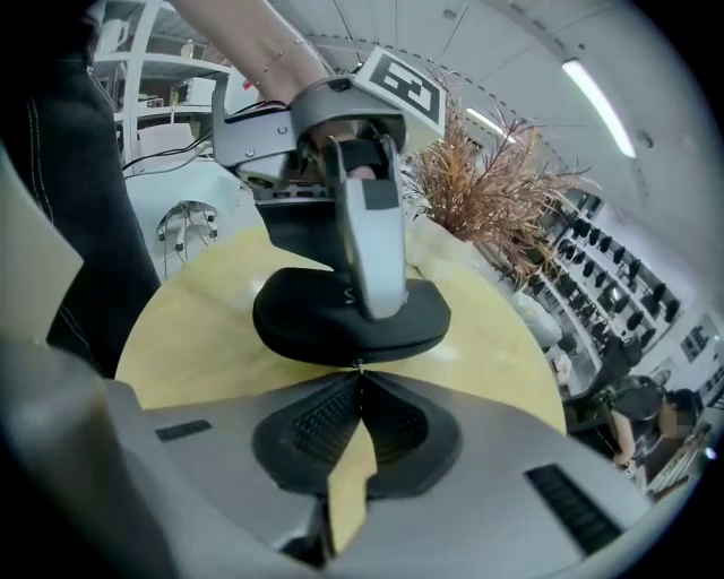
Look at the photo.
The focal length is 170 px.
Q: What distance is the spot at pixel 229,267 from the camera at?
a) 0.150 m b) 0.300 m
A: a)
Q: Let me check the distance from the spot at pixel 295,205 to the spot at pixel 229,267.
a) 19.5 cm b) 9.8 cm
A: b)
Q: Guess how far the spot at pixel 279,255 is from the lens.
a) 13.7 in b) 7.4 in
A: b)
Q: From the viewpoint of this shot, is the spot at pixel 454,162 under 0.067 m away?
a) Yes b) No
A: b)
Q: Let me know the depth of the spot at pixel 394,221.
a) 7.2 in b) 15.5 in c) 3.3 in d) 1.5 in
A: c)
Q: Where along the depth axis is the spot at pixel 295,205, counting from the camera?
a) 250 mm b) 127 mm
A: b)
